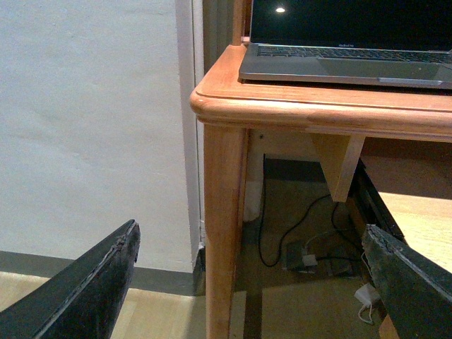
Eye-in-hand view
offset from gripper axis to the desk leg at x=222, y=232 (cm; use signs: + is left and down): [+1.3, +16.8]
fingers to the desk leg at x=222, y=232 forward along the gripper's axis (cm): 18.8
